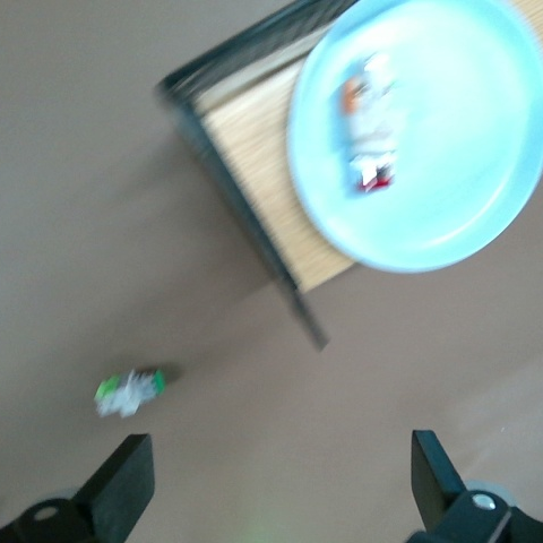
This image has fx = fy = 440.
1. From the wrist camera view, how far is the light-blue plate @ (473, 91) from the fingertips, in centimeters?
roughly 26.4 cm
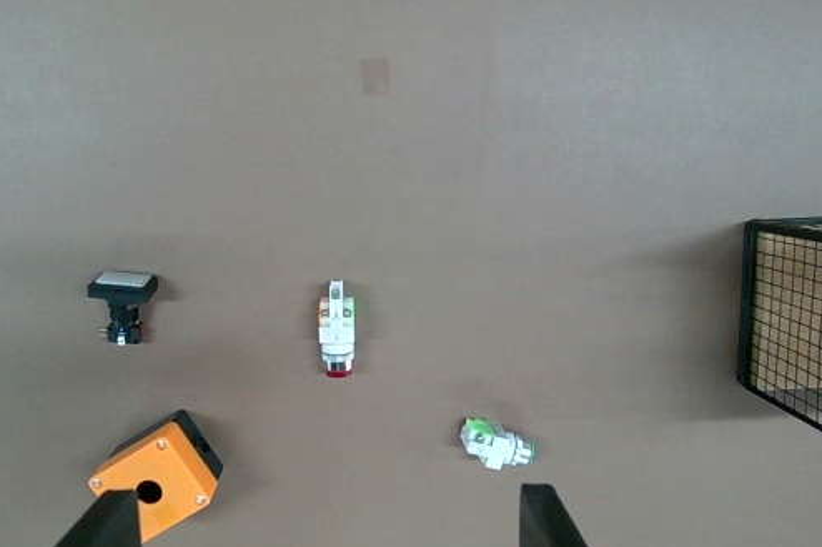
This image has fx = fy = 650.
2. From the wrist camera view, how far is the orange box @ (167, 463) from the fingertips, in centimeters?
roughly 41.3 cm
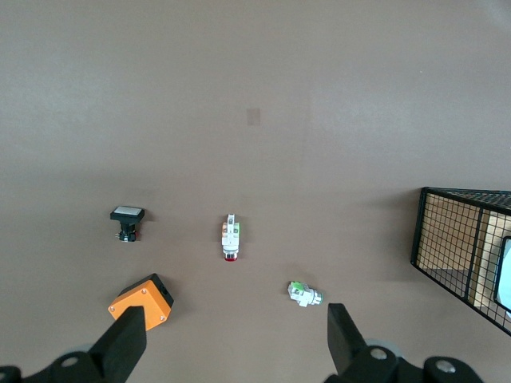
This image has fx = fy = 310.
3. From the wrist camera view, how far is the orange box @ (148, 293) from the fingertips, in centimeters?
roughly 41.8 cm
